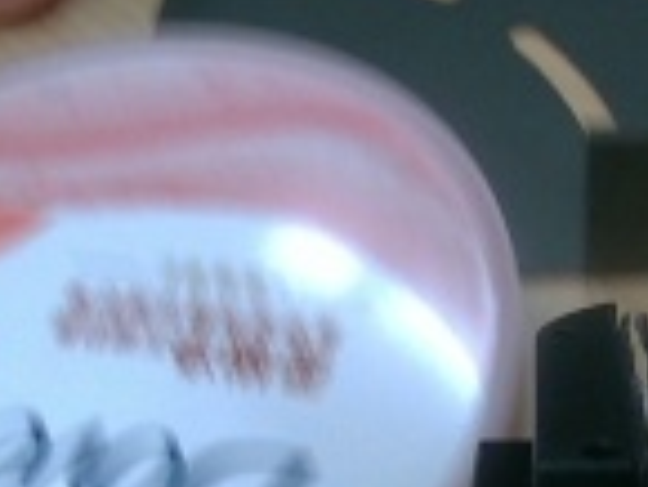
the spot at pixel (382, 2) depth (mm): 251
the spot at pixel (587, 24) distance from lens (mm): 233
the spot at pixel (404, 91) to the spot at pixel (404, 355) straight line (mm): 122
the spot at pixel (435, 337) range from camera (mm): 118
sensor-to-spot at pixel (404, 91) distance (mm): 229
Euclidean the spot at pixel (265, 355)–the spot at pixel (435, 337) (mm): 21
